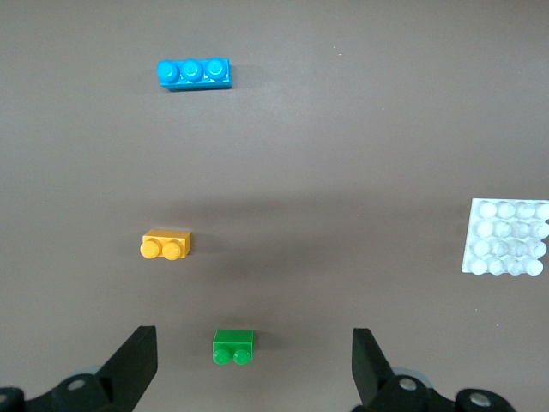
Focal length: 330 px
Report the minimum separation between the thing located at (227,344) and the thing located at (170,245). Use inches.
5.8 inches
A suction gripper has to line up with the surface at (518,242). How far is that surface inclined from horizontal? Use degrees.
5 degrees
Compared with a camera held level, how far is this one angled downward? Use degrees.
79 degrees
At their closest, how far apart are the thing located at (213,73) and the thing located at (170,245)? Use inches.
8.0 inches
